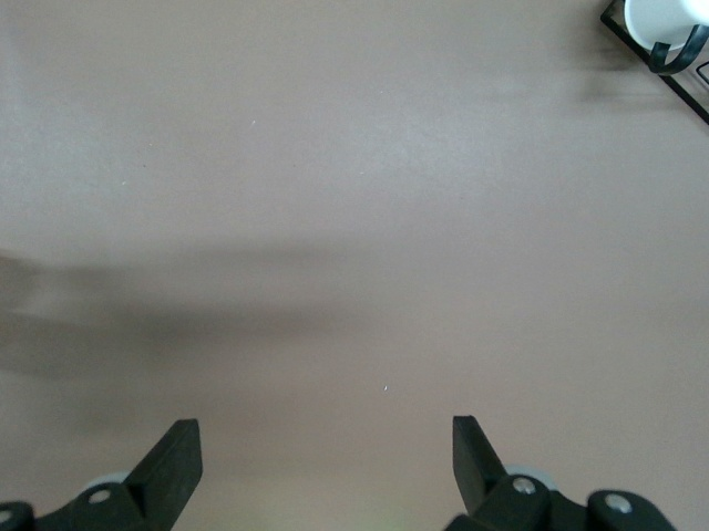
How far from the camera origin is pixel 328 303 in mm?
591

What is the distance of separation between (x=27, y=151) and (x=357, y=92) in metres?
0.432

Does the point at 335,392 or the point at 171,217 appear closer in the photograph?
the point at 171,217

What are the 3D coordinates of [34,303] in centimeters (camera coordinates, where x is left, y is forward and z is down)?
(44.1, 58.1, 5.0)

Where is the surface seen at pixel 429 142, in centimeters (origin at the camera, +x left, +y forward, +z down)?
(-9.3, 55.6, -16.3)

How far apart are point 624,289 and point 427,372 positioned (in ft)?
0.981

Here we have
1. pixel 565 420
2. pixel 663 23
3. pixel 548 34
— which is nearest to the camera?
pixel 663 23

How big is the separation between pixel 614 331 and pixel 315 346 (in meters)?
0.425

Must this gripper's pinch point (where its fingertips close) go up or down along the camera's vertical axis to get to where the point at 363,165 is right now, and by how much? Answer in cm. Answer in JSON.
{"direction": "up", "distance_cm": 19.3}

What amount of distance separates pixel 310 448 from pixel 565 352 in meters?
0.394

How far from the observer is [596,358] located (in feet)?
2.004

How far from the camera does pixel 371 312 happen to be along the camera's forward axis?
59.4 cm

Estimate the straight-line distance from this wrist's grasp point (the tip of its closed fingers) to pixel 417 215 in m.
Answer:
0.438

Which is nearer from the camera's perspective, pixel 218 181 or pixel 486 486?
pixel 486 486

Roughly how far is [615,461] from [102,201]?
822mm

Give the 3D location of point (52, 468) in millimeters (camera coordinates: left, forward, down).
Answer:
(447, 624, 296)

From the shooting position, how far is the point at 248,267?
0.580 m

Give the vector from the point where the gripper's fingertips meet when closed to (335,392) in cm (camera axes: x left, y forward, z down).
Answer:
(2.1, 44.9, 11.9)

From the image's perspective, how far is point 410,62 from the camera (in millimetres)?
540

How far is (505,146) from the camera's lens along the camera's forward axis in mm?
559

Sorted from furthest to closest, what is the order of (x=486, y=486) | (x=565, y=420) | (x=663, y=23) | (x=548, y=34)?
(x=565, y=420)
(x=548, y=34)
(x=663, y=23)
(x=486, y=486)

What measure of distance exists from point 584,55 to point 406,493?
2.159 feet

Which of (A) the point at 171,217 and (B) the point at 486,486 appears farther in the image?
(A) the point at 171,217

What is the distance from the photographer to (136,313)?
58.8 cm

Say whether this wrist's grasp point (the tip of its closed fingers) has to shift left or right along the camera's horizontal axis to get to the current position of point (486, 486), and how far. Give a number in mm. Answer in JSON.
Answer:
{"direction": "right", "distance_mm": 46}

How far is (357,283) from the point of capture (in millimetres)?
587

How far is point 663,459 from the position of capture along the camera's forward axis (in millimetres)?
640
